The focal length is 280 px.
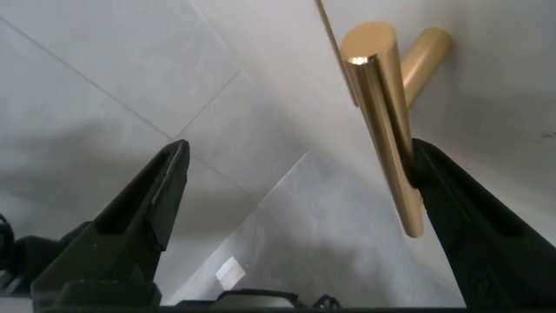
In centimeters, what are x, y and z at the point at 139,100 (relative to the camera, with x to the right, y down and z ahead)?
(-28.3, -11.4, 58.4)

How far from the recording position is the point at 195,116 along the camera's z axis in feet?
2.207

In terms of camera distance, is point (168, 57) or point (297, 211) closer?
point (168, 57)

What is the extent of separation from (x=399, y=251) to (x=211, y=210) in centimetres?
54.3

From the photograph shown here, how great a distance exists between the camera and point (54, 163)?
0.575 metres

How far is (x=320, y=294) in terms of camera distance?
740 millimetres

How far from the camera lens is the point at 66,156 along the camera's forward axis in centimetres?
58.0

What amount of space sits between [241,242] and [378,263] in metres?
0.454

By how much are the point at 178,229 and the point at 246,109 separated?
43.0cm

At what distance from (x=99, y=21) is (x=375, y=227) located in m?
0.722

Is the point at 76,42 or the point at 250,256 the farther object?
the point at 250,256

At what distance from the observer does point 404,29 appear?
176mm

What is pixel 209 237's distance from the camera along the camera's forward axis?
95.5cm

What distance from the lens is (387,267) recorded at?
0.671m

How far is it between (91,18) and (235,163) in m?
0.466

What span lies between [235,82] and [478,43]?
22.21 inches

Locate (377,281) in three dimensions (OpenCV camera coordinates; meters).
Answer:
(0.237, 0.296, 0.670)

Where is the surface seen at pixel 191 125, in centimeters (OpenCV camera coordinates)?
(-20.5, -7.3, 68.3)

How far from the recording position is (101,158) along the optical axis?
0.623 m

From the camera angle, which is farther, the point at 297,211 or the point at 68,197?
the point at 297,211

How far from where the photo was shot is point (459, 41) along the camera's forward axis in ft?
0.513
